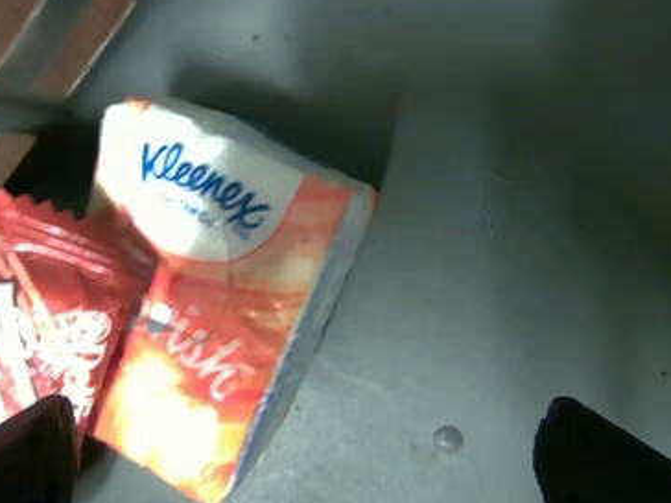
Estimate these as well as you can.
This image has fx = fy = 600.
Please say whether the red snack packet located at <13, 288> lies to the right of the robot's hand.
No

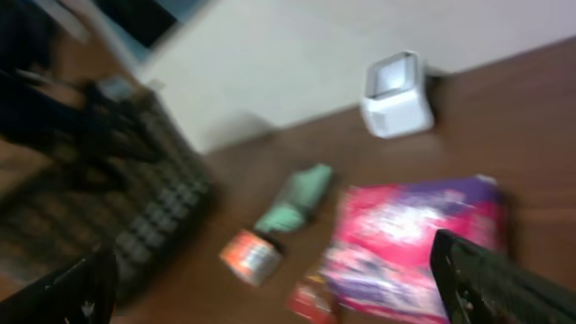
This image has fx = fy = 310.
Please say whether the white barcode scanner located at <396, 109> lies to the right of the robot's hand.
Yes

